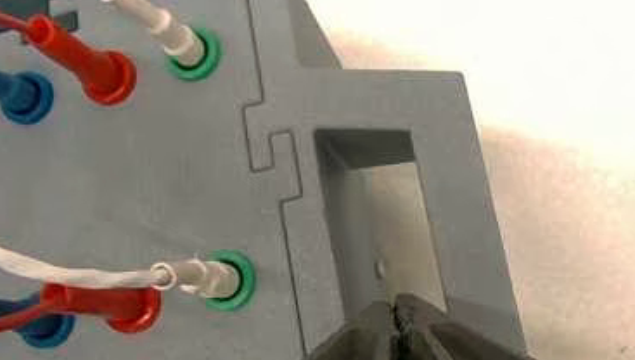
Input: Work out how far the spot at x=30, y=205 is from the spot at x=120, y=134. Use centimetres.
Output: 2.9
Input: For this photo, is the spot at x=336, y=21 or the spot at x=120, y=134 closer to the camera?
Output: spot at x=120, y=134
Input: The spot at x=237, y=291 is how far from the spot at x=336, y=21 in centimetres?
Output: 13.7
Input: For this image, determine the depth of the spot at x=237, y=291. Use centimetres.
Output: 16.9
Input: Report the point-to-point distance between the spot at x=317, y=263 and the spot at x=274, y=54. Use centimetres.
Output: 5.2
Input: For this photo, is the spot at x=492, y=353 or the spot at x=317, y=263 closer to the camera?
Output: spot at x=492, y=353
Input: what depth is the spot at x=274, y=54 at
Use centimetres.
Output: 18.0
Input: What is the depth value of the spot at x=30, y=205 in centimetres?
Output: 18.7
